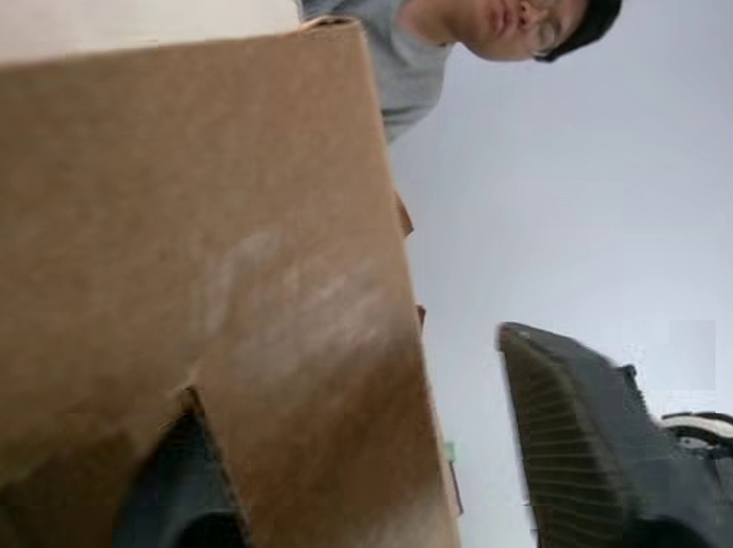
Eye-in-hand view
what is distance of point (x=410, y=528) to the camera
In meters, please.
Around 0.099 meters.

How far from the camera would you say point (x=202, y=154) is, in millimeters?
Estimated at 70 millimeters.

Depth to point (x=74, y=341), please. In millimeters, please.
Around 63 millimeters.

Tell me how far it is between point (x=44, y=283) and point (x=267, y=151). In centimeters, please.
Just about 3.2 centimeters.

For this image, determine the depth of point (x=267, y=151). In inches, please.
The camera is 3.0 inches from point (x=267, y=151).

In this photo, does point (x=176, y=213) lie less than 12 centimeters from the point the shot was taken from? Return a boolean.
True

